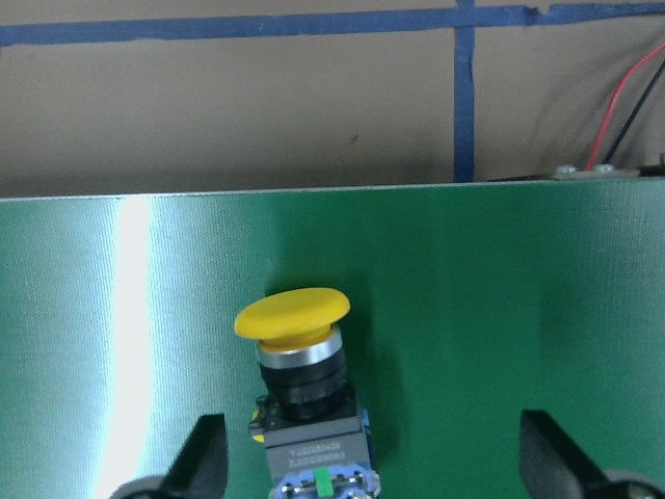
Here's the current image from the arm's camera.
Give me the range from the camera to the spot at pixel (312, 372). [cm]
16.0 cm

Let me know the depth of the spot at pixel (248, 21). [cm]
23.9 cm

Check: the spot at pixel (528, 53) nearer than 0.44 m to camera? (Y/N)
Y

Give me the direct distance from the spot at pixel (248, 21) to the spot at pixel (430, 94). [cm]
9.7 cm

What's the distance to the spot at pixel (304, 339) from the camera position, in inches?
6.4 in

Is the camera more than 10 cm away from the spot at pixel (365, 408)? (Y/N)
Y

